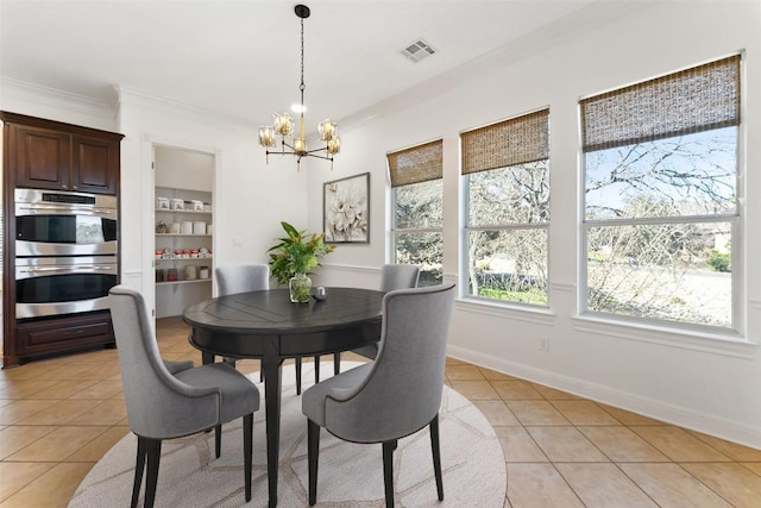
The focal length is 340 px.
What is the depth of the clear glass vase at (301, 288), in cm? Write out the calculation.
Opposite edges: (300, 273), (300, 303)
True span ≈ 19.3 cm
Span in pixels = 303 − 273 = 30 px
Depth = focal length × true span / span in pixels = 340 × 19.3 / 30 = 218.7 cm
